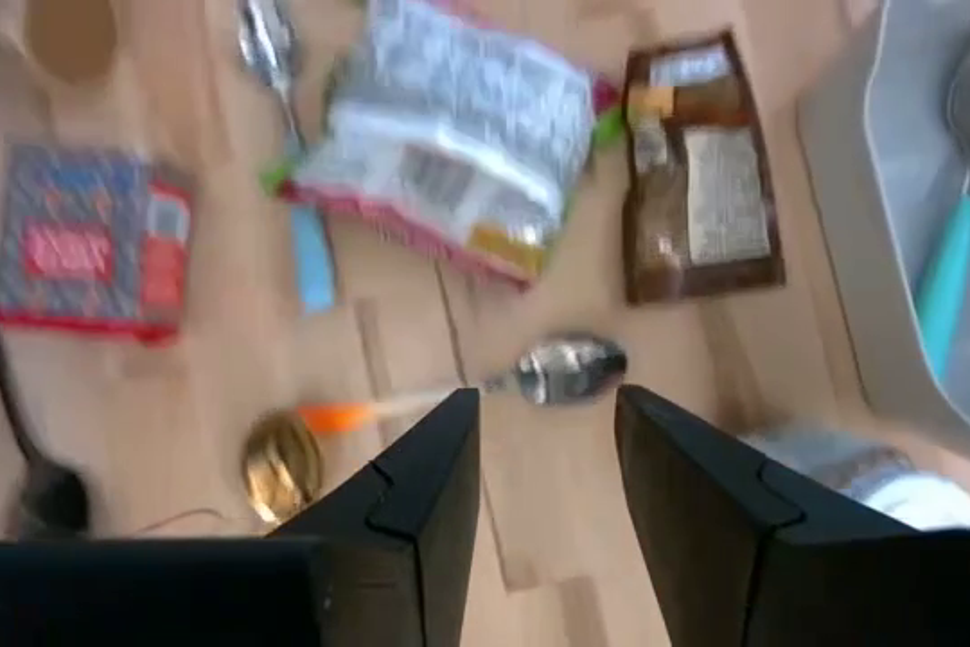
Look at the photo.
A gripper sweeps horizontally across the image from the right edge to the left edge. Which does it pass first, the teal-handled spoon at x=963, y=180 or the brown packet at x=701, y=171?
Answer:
the teal-handled spoon
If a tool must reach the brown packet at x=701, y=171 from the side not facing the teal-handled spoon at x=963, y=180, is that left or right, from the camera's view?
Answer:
left
